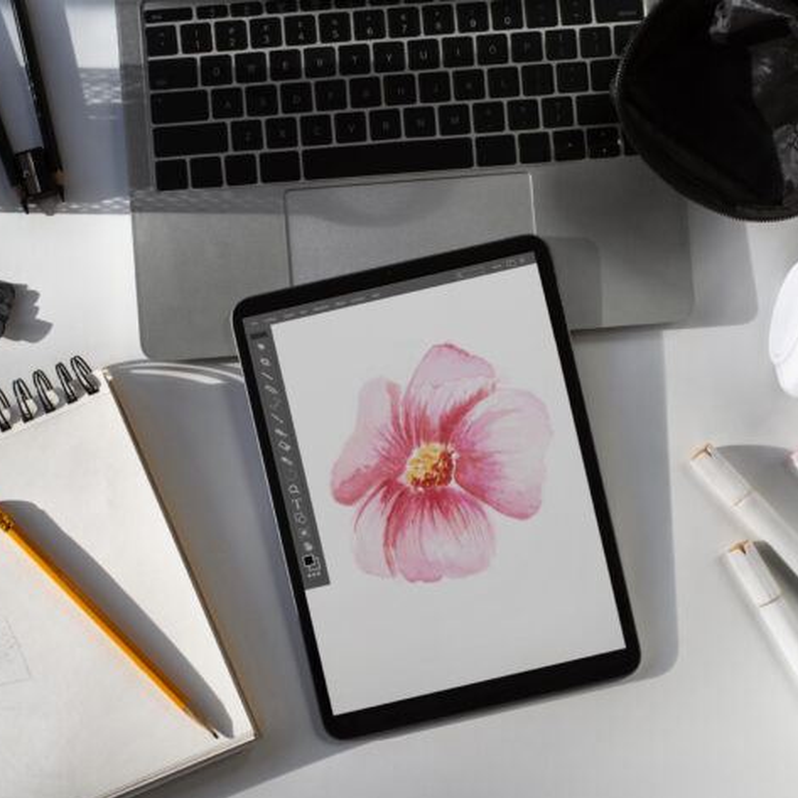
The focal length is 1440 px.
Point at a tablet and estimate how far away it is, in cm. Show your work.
Pixel: (436, 488)
Endpoints: (385, 269), (486, 704)
Size in pixels = sqrt((486 - 385)**2 + (704 - 269)**2) = 447 px
Real size ~ 24.6 cm
Depth = focal length * real size / size in pixels = 1440 * 24.6 / 447 = 79.2 cm
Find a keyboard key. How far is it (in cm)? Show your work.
Pixel: (388, 159)
Endpoints: (304, 164), (473, 152)
Size in pixels = sqrt((473 - 304)**2 + (164 - 152)**2) = 169 px
Real size ~ 9.4 cm
Depth = focal length * real size / size in pixels = 1440 * 9.4 / 169 = 80.1 cm
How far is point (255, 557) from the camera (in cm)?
80.4
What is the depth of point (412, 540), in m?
0.79
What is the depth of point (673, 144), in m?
0.77
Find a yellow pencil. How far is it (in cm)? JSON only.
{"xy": [93, 613], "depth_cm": 77.0}
